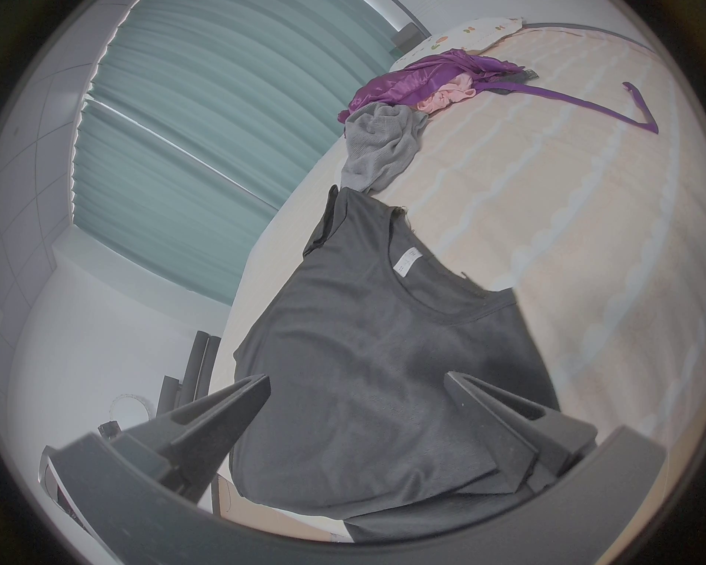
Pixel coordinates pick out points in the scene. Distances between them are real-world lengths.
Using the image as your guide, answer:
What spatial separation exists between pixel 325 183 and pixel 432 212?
20.60 inches

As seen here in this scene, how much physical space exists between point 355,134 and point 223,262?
2.122 m

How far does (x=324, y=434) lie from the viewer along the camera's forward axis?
17.7 cm

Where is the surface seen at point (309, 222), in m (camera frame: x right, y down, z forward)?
(-0.127, -0.178, 0.542)

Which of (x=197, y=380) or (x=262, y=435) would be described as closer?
(x=262, y=435)

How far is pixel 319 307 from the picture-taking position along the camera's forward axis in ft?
0.960

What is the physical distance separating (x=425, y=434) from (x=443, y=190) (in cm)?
25.4

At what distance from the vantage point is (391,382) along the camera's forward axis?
0.510 ft

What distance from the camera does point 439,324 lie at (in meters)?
0.151

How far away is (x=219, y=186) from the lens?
1298 mm

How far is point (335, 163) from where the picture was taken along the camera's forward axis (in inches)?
26.49

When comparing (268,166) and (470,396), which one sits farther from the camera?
(268,166)

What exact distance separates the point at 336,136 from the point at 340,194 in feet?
4.124

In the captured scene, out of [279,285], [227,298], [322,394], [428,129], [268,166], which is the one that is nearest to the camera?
[322,394]

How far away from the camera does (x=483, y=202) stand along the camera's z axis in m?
0.164

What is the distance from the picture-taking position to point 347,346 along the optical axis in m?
0.214

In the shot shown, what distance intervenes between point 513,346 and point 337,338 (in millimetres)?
185

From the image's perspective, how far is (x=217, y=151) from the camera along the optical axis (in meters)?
1.097

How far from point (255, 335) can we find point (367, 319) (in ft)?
1.266

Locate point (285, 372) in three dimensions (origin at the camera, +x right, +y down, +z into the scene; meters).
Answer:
(-0.110, 0.147, 0.286)

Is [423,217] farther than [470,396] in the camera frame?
Yes

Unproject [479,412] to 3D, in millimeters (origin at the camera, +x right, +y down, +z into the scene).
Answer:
(50, 51, 57)

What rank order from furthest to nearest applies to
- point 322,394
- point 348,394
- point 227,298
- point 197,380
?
1. point 227,298
2. point 197,380
3. point 322,394
4. point 348,394
